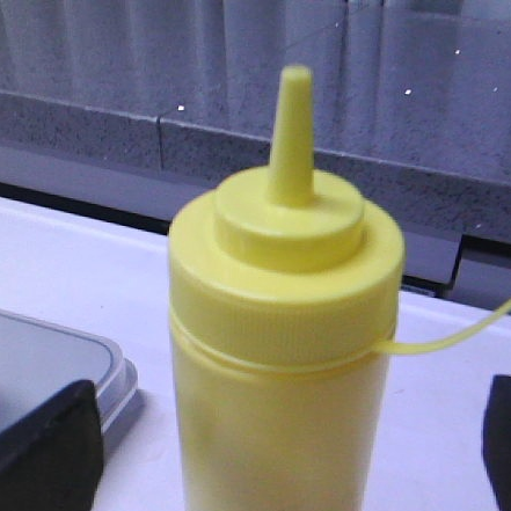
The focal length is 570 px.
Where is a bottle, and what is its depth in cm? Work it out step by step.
Pixel: (285, 382)
Endpoints: (169, 311), (396, 311)
Size in pixels = 396 - 169 = 227 px
Actual size: about 5.7 cm
Depth = focal length * actual size / size in pixels = 570 * 5.7 / 227 = 14.3 cm
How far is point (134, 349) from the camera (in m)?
0.348
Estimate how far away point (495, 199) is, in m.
0.355
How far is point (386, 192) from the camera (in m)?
0.377
